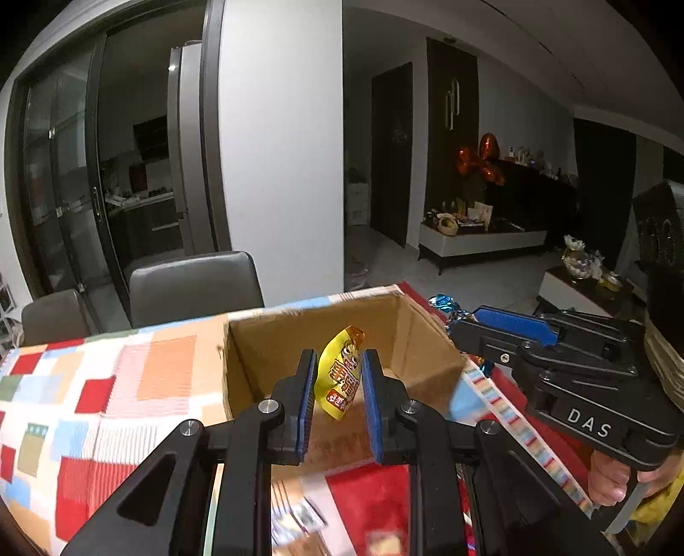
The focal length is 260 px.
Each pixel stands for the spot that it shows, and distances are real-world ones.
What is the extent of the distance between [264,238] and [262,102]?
689 mm

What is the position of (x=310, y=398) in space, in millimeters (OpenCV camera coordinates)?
(-11, 40, 91)

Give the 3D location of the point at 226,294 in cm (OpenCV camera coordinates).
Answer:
(-27.9, 1.0, 61.0)

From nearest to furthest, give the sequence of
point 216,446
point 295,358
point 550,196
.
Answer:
point 216,446, point 295,358, point 550,196

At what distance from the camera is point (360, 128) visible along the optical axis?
3.108 m

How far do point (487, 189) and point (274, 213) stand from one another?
2.280 m

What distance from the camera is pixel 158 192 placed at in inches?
102.26

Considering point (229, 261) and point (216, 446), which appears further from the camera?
point (229, 261)

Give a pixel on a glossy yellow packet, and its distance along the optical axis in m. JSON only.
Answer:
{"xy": [342, 377], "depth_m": 0.115}

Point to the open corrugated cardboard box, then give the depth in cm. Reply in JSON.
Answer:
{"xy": [274, 342], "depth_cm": 32.3}

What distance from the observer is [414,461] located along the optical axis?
63 millimetres

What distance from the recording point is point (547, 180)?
8.188 ft

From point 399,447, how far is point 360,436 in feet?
0.639

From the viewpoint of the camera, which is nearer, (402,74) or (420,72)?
(420,72)

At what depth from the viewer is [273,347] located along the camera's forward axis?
32.6cm

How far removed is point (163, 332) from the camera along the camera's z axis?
0.498 metres

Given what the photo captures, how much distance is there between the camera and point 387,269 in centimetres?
242.1

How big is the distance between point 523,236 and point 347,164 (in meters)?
2.523

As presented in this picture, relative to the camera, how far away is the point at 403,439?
6.8 cm
